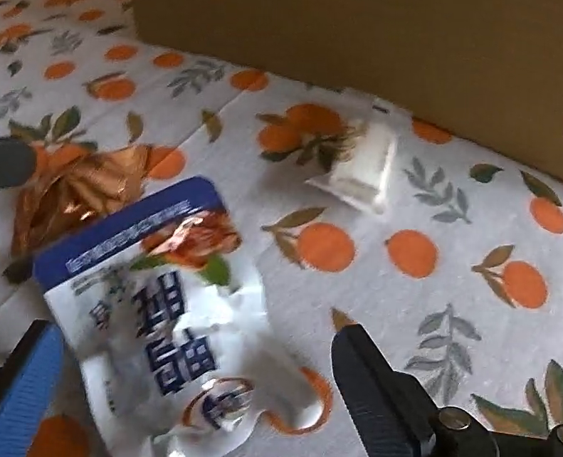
> Guess how far the spot at <232, 408> is from the lens. (Unit: inches)
Roughly 4.2in.
> is the spot at <458, 168> behind the spot at <559, 87> depth-wise
Answer yes or no.
Yes.
> camera to the spot at <489, 198> distance pls
(Unit: inches)
Roughly 7.0in.
> Is the spot at <214, 103> in excess of 12in from the lens? Answer yes or no.
No.
